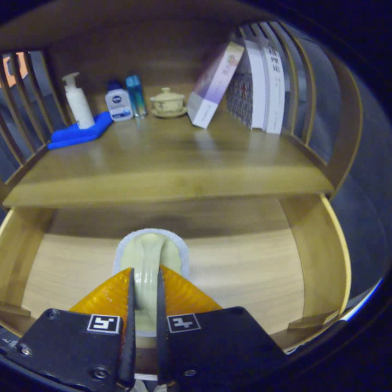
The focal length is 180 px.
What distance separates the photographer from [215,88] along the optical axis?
0.869 ft

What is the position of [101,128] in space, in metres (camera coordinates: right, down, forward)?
(-0.199, -0.176, 0.320)

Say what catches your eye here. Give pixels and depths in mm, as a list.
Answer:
- white pump bottle [78,101]: 282 mm
- small bottle [118,104]: 345 mm
- wooden drawer [9,261]: 134 mm
- leaning box [215,84]: 259 mm
- lidded cup [167,102]: 339 mm
- countertop [167,163]: 234 mm

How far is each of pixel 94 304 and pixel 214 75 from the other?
385 mm

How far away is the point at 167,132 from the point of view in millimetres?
318

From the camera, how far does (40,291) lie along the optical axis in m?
0.158

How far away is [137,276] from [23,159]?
34.1 cm

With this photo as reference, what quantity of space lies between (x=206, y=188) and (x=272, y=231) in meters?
0.191

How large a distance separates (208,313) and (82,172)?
254mm

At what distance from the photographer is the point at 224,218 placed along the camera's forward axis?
31.7cm

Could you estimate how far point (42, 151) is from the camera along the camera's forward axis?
26.3cm

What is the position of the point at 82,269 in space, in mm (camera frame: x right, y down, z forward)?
(-172, 139, 215)

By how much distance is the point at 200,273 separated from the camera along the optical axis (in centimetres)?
23.8

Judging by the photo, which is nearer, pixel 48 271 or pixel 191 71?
pixel 48 271

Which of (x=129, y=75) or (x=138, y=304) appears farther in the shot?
(x=129, y=75)

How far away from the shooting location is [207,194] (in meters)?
0.191

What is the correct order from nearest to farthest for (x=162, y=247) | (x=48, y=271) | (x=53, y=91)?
(x=162, y=247)
(x=48, y=271)
(x=53, y=91)

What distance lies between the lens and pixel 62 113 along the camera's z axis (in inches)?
13.11
